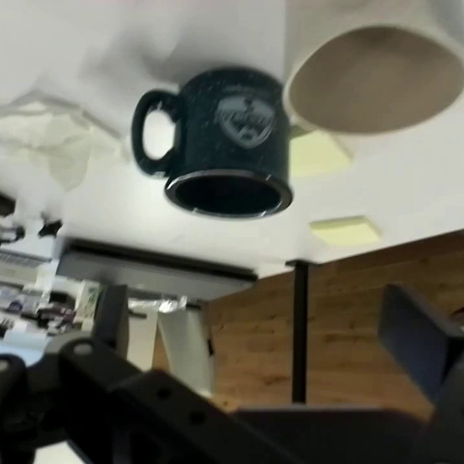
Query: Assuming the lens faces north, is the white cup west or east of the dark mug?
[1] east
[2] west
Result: [1] east
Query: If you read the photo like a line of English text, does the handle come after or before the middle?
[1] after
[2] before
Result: [2] before
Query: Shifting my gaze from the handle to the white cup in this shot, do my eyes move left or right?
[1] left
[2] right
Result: [2] right
